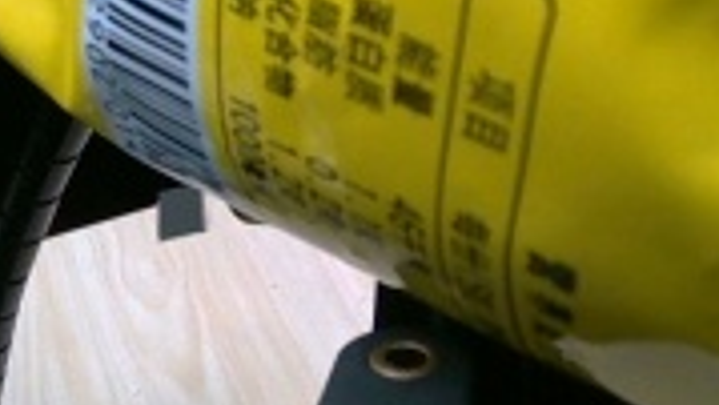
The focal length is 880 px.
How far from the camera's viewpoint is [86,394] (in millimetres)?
321

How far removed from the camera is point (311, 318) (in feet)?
1.109

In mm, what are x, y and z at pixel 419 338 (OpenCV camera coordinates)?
(5, 12, 79)

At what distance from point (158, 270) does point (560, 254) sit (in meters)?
0.342

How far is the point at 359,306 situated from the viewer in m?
0.339

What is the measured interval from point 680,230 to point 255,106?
0.033 m

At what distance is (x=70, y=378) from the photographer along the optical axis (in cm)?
32.9

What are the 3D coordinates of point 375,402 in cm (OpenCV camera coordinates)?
(0.1, 1.6, 7.2)

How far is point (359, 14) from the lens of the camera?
0.193 feet

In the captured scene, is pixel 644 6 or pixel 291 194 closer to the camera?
pixel 644 6

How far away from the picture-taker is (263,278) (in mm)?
366

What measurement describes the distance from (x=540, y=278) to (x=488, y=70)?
0.016 meters

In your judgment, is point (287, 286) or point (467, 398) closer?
point (467, 398)

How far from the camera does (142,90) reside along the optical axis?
0.244ft

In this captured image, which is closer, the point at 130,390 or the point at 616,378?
the point at 616,378

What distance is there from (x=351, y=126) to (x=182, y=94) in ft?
0.054

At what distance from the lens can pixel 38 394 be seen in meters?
0.325

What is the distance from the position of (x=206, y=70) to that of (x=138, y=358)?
0.282 m

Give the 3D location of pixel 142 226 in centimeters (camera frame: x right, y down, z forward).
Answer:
(-10.1, 1.1, 41.8)

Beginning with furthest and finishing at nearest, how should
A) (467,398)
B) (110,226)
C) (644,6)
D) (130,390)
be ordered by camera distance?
(110,226) > (130,390) > (467,398) > (644,6)

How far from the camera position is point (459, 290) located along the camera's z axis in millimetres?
68

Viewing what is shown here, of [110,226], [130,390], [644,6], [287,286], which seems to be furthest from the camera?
[110,226]

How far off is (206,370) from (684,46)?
0.291 m
